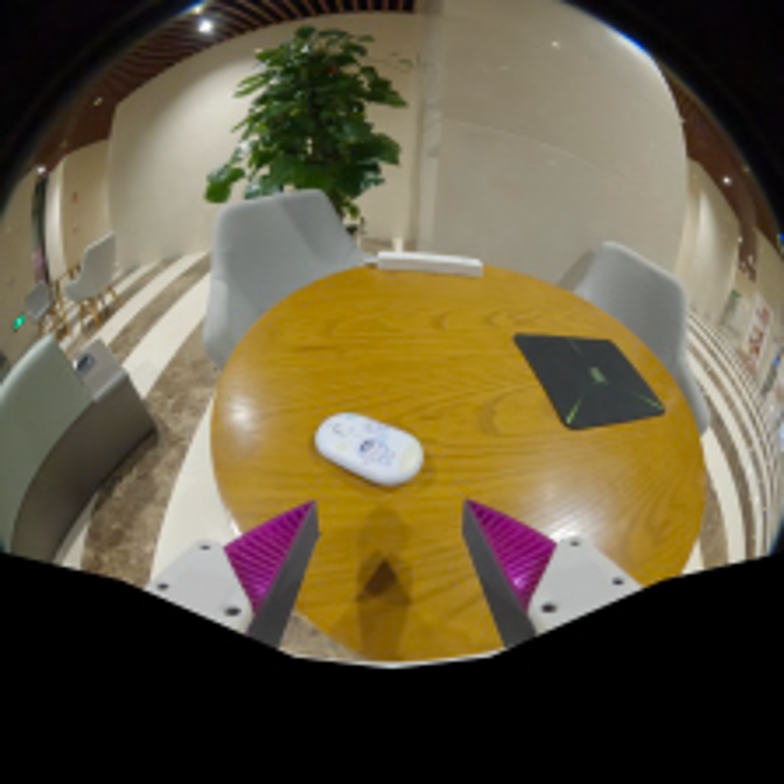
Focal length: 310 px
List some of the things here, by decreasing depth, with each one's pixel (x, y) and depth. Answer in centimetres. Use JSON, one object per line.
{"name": "gray chair", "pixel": [264, 250], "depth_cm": 99.2}
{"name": "black mouse pad", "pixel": [589, 383], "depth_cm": 39.0}

